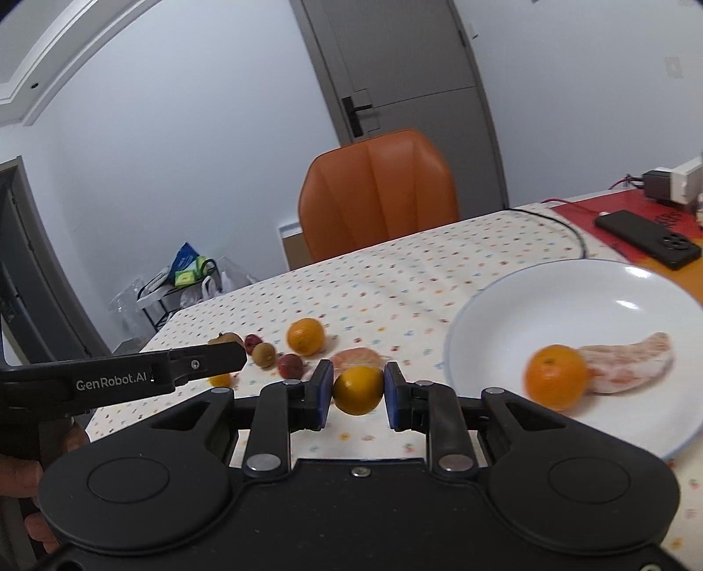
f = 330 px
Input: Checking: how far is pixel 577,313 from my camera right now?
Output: 236 millimeters.
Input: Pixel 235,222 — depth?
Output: 1925 millimeters.
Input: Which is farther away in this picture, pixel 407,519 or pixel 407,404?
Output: Pixel 407,404.
